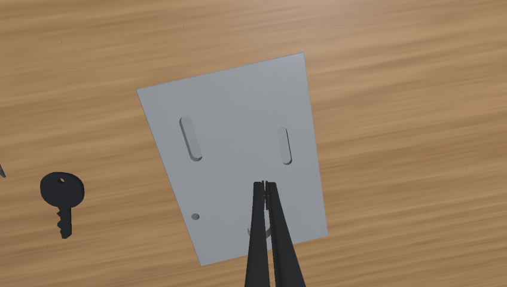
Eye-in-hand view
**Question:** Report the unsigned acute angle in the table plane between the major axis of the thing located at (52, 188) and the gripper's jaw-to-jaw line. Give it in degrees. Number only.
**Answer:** 81

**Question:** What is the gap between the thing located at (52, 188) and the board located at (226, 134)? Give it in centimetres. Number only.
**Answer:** 6

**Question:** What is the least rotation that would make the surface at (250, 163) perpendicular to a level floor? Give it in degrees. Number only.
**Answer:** 90

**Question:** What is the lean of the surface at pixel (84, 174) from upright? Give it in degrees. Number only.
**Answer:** 90

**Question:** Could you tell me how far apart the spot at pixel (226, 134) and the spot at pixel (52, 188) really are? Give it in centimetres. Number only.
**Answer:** 12

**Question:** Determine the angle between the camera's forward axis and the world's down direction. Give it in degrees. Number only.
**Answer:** 18

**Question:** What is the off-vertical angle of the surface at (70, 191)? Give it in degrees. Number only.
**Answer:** 90

